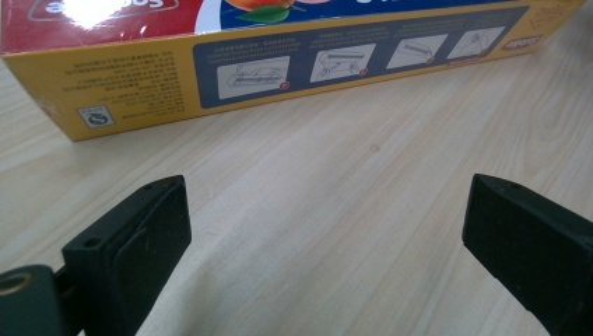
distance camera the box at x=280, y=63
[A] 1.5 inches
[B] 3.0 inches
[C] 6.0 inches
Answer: C
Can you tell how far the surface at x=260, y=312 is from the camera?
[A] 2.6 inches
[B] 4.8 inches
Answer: B
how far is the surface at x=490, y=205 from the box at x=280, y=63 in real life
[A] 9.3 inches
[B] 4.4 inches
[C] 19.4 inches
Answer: B
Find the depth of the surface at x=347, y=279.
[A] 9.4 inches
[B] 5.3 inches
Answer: B
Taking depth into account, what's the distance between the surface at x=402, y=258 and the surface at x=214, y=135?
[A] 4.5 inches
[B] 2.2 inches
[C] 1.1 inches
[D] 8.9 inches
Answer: A
